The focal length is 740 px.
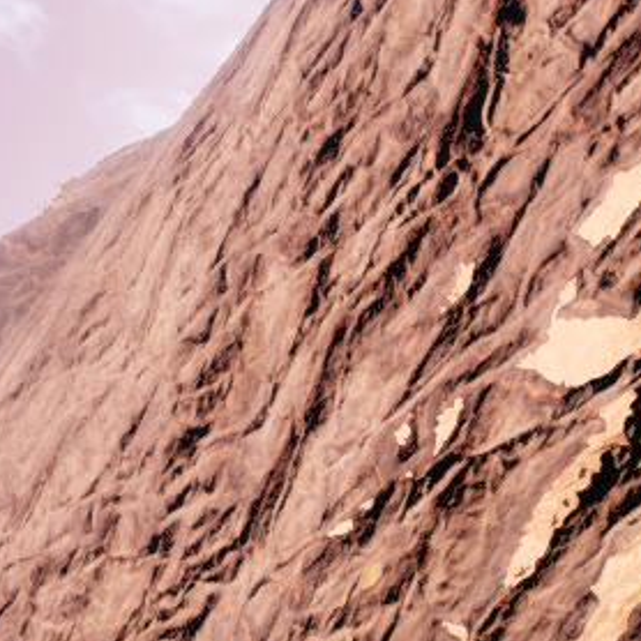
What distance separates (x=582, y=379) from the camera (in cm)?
314

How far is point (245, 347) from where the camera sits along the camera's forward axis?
6863 mm

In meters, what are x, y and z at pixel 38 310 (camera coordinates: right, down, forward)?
(-5.50, -0.20, 13.70)

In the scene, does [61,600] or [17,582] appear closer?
[61,600]

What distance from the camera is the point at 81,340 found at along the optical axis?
34.3 ft

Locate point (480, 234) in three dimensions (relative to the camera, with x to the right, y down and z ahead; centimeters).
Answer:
(90, -49, 463)

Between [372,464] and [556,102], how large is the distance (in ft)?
7.60

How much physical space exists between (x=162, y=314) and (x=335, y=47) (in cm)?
346

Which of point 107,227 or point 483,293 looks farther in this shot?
point 107,227

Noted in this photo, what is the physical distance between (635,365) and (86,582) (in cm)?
602

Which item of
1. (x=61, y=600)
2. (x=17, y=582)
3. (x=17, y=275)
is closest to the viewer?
(x=61, y=600)

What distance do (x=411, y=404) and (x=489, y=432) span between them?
0.83 meters

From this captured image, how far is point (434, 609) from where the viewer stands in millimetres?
3063

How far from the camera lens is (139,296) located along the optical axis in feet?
31.3

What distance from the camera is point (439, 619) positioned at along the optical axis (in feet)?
9.82

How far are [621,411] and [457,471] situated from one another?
3.04ft

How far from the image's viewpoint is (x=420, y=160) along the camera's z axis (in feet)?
18.7

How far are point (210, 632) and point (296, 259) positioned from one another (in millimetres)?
3276

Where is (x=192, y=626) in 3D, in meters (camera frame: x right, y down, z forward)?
(-0.96, 2.29, 5.27)

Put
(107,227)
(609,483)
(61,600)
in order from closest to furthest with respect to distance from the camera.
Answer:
(609,483), (61,600), (107,227)

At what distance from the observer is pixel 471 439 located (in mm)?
3620

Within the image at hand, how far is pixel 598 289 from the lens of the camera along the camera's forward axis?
135 inches

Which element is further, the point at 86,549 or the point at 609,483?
the point at 86,549
